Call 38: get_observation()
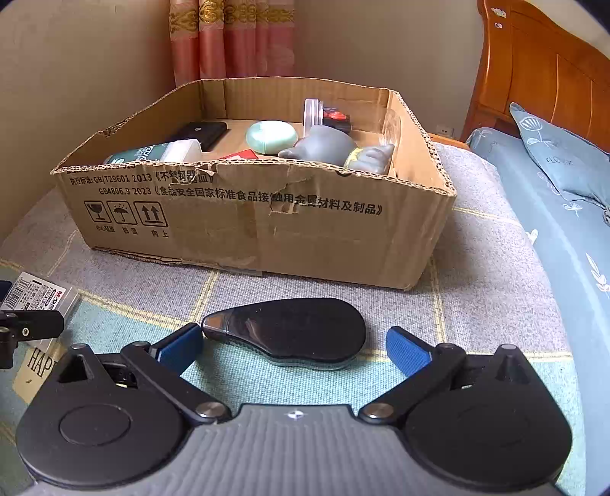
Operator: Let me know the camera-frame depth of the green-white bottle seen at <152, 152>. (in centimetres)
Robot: 17.9cm
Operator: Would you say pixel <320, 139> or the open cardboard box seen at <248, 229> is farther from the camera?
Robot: pixel <320, 139>
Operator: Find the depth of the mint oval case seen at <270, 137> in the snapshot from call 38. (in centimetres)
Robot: 25.0cm
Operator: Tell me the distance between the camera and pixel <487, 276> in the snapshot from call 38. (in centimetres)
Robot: 18.4cm
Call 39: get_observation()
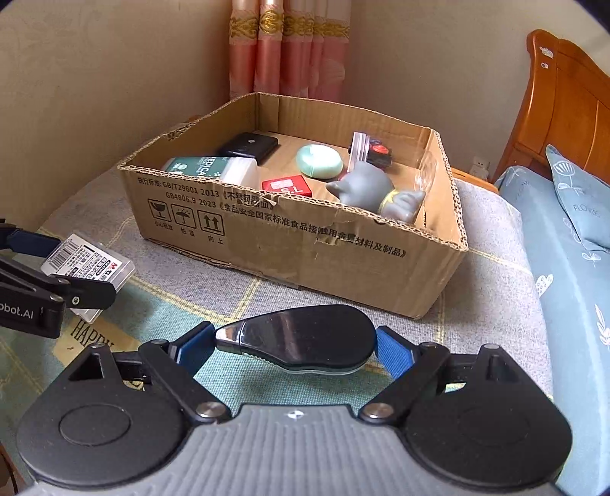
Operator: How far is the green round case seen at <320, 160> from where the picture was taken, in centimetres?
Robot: 28.5cm
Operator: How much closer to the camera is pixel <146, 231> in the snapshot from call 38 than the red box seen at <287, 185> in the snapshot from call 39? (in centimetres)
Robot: 6.4cm
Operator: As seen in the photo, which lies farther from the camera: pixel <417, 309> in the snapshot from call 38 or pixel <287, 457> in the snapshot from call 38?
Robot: pixel <417, 309> in the snapshot from call 38
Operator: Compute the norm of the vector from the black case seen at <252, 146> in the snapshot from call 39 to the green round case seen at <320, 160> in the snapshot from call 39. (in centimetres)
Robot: 8.9cm
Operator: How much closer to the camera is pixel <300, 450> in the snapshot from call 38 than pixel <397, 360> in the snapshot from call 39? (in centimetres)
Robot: 6.5cm
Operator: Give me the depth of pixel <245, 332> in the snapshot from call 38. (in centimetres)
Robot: 13.6cm
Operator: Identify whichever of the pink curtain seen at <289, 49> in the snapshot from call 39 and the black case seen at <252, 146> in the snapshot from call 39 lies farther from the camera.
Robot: the pink curtain
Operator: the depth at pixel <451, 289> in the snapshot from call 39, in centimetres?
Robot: 22.3cm
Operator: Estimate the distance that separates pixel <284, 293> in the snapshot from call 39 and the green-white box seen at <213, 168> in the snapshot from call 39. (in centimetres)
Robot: 11.7cm
